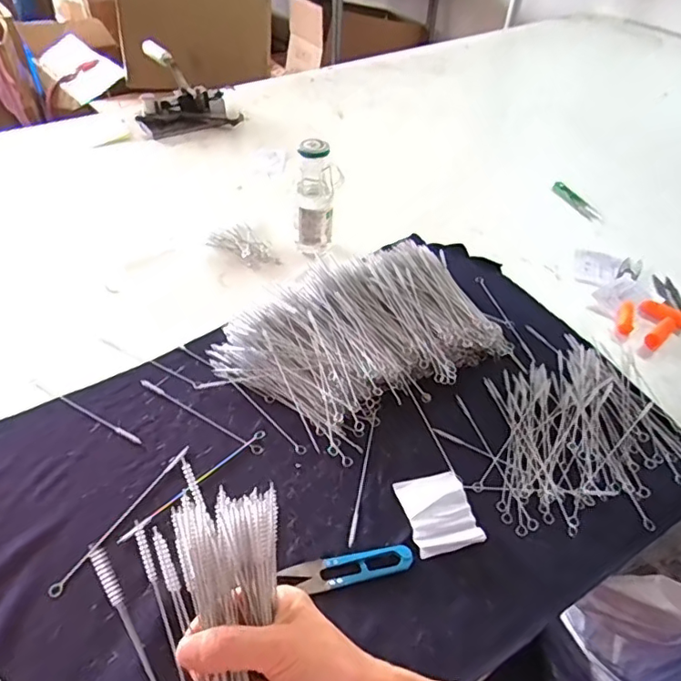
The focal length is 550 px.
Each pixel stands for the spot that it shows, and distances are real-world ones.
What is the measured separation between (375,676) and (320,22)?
2188 millimetres

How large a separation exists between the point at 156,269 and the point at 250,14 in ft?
4.48

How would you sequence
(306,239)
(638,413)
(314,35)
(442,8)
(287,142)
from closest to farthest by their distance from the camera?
(638,413) → (306,239) → (287,142) → (314,35) → (442,8)

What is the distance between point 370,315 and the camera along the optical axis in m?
0.66

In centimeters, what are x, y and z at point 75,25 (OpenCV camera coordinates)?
(-97.2, -115.2, 201.5)

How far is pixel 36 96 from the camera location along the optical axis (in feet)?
6.32

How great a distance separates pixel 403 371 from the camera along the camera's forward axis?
2.017 ft

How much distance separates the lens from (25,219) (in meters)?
0.88

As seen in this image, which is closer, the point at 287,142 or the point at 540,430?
the point at 540,430

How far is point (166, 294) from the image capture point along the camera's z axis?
2.424ft

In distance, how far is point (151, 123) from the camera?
3.450ft

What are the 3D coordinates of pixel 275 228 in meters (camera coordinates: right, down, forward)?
(-0.100, -0.172, 0.842)

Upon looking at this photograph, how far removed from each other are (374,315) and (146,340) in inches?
11.06

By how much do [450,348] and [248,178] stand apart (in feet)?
1.73

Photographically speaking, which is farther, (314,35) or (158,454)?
(314,35)

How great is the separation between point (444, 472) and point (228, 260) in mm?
433

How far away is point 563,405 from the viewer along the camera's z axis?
61.9 centimetres

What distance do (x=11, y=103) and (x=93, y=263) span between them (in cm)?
139.6

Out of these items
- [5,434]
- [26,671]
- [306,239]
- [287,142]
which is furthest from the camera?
[287,142]

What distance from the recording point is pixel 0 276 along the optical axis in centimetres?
73.0

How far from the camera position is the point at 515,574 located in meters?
0.49

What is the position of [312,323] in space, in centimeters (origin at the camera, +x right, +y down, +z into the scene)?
(-3.3, -2.0, 64.8)

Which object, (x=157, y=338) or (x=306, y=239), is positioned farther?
(x=306, y=239)
